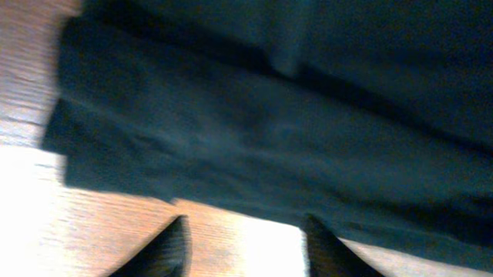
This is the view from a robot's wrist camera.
What is the remaining forward travel for the fingers to reach the garment at (194,121) (millimetres)?
=> 36 millimetres
Am I supposed to move up or down in my camera frame to point at the garment at (194,121)?
=> up
teleop check: sideways distance from claw to the garment at (194,121) (millimetres)?
=> left 23 millimetres
